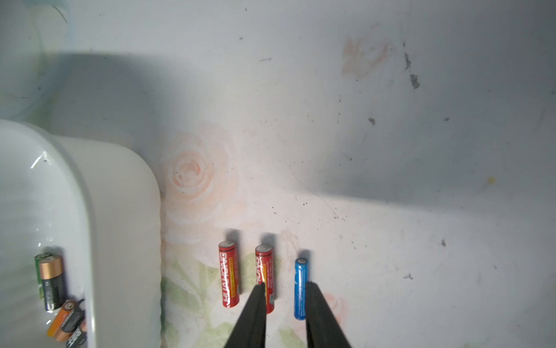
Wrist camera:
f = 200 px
gripper to the blue battery: go left or go right? Answer: right
How far into the scene is the blue battery, counting from the camera? Give it in centimeters. Answer: 14.8
